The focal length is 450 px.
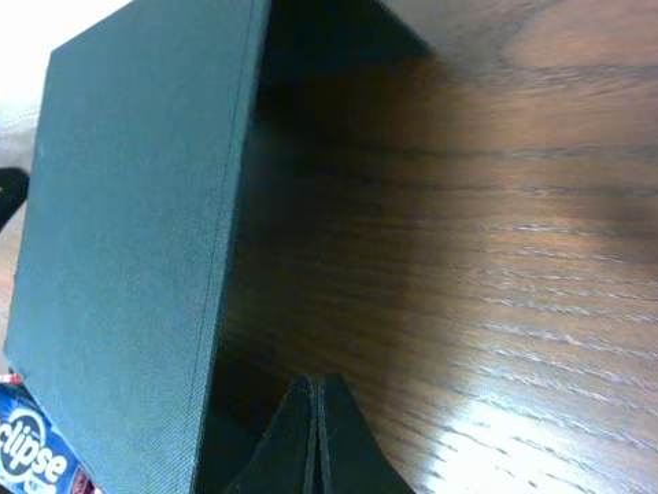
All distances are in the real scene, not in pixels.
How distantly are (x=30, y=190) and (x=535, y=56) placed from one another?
0.833ft

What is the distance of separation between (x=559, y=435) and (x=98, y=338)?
15.8cm

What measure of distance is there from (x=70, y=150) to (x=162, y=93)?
0.285 feet

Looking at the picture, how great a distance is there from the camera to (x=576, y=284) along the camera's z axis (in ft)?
0.438

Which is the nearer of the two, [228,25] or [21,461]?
[228,25]

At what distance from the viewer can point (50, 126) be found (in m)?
0.228

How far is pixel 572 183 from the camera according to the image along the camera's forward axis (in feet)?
0.447

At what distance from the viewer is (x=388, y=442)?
171 millimetres

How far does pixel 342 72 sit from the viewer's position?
0.666 feet

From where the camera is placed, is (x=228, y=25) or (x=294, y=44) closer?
(x=228, y=25)

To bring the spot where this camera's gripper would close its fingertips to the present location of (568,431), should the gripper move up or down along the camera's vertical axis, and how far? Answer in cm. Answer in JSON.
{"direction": "down", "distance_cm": 1.9}

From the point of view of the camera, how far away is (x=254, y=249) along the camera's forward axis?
0.233m

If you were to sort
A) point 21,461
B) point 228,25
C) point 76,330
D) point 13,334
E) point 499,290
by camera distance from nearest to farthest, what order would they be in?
point 228,25 < point 499,290 < point 76,330 < point 21,461 < point 13,334

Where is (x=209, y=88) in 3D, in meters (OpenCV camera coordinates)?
(-0.035, -0.046, 0.126)

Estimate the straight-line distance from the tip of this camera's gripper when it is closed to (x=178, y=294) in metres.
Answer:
0.055

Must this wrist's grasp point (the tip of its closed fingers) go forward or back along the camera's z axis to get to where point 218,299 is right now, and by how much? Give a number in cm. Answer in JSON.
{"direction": "forward", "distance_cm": 1.9}

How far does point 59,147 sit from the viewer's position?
21.4cm

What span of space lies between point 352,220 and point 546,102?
83mm

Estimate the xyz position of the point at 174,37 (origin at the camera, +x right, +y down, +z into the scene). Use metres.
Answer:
(-0.051, -0.069, 0.144)

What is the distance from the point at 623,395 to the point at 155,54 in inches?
7.08

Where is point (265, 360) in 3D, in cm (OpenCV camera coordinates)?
(-3.2, 5.6, 22.0)

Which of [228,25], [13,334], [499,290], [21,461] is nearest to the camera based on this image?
[228,25]

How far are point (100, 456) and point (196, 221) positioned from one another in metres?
0.094

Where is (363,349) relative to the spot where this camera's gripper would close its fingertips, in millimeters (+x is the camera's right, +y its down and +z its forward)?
(18, 7, 87)

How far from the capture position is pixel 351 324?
0.613ft

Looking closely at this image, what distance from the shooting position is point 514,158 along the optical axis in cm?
14.8

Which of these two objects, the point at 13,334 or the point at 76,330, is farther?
the point at 13,334
